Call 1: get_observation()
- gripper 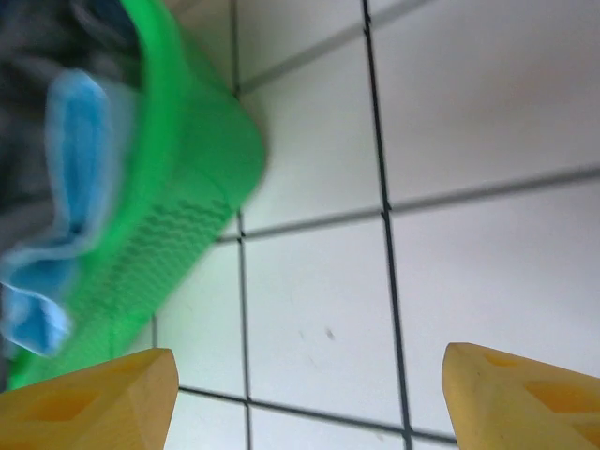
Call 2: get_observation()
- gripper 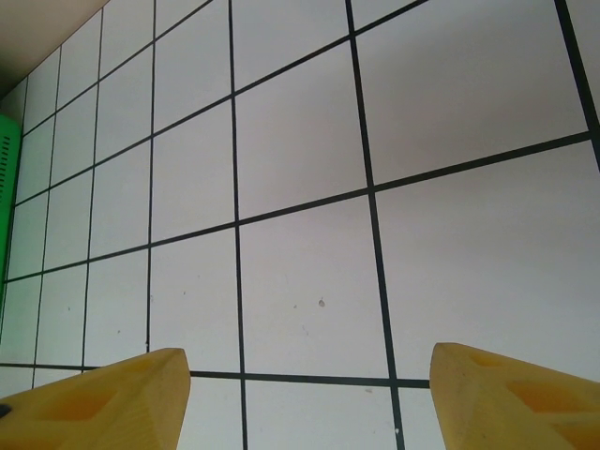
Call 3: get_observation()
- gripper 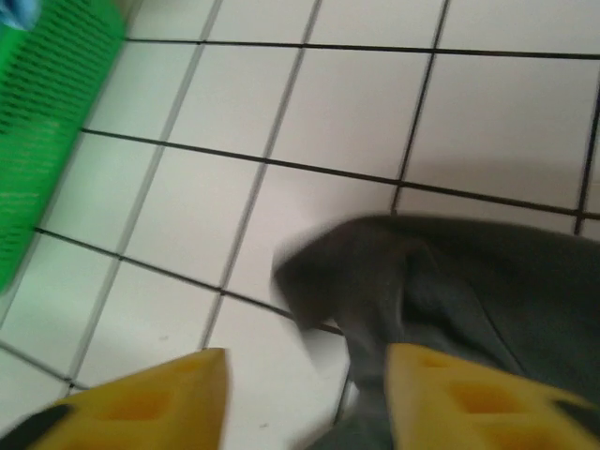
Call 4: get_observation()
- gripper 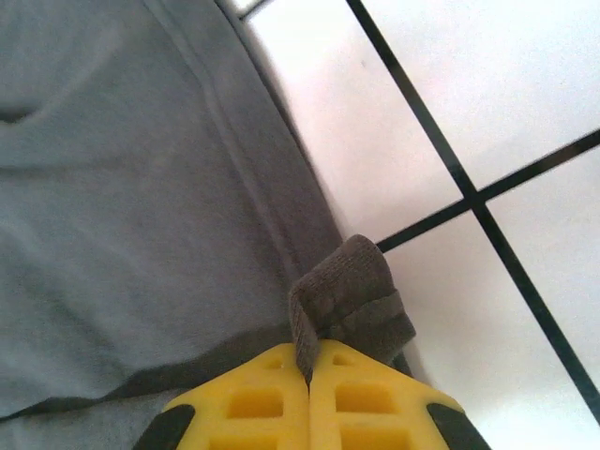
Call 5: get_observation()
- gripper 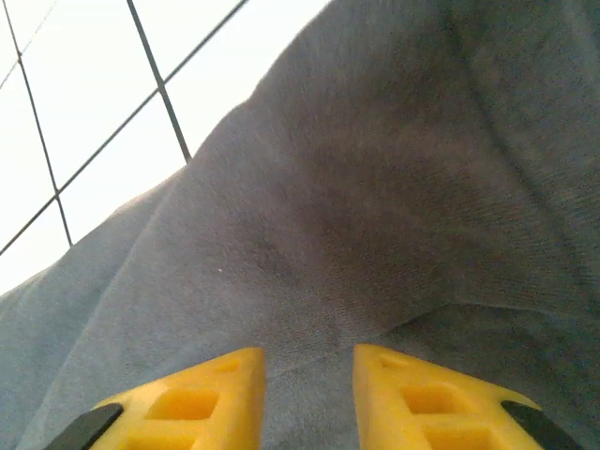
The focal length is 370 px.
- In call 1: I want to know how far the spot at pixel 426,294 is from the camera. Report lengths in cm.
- The spot at pixel 426,294 appears at a camera distance of 16.3 centimeters.
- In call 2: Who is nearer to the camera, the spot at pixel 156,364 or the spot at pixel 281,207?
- Comparing the spot at pixel 156,364 with the spot at pixel 281,207, the nearer to the camera is the spot at pixel 156,364.
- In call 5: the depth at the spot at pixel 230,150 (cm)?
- The picture puts the spot at pixel 230,150 at a depth of 13.0 centimeters.
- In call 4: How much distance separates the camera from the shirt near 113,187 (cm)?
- The estimated depth of the shirt near 113,187 from the camera is 15.2 centimeters.
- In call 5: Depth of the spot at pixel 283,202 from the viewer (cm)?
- Looking through the camera, the spot at pixel 283,202 is about 12.5 centimeters away.
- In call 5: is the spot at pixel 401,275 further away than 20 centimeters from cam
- no
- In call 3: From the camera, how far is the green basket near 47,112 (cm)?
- Measured from the camera, the green basket near 47,112 is 29.9 centimeters away.
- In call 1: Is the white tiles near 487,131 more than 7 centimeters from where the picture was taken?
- yes
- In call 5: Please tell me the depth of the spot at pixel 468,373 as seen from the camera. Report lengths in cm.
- Measured from the camera, the spot at pixel 468,373 is 10.0 centimeters away.
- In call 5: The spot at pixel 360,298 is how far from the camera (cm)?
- The camera depth at the spot at pixel 360,298 is 11.7 centimeters.
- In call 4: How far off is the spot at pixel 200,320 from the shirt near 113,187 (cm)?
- In the real scene, the shirt near 113,187 and the spot at pixel 200,320 are separated by 6.7 centimeters, point to point.
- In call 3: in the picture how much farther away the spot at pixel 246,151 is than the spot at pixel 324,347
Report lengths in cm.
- The range offset of the spot at pixel 246,151 beyond the spot at pixel 324,347 is 5.6 centimeters.
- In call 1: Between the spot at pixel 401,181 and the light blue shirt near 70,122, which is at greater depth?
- Out of the spot at pixel 401,181 and the light blue shirt near 70,122, the one further from the camera is the spot at pixel 401,181.
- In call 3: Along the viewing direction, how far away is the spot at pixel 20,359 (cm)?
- The range from the camera to the spot at pixel 20,359 is 29.8 centimeters.
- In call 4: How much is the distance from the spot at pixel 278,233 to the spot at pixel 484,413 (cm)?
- The actual distance between the spot at pixel 278,233 and the spot at pixel 484,413 is close to 8.0 centimeters.
